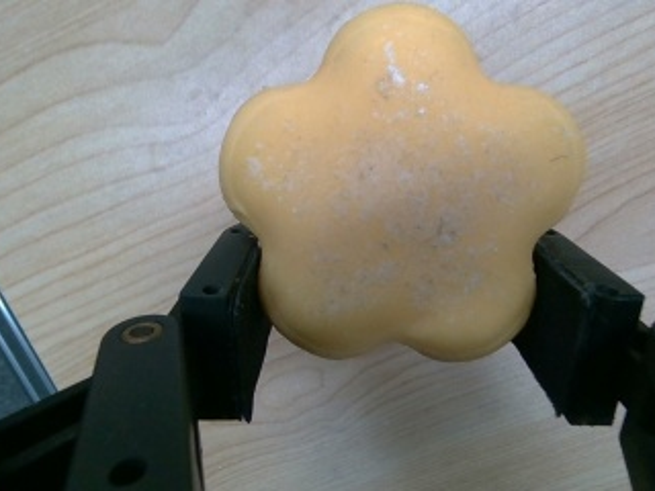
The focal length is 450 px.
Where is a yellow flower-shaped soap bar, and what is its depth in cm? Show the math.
Position in the image: (404, 164)
Endpoints: (289, 336), (488, 79)
Apparent size = √((488 - 289)² + (336 - 79)²) = 325 px
Physical size ≈ 5.8 cm
Distance = focal length × physical size / apparent size = 450 × 5.8 / 325 = 8.0 cm
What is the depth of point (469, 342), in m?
0.083
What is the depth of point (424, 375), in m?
0.150
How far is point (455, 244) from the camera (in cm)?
7.9
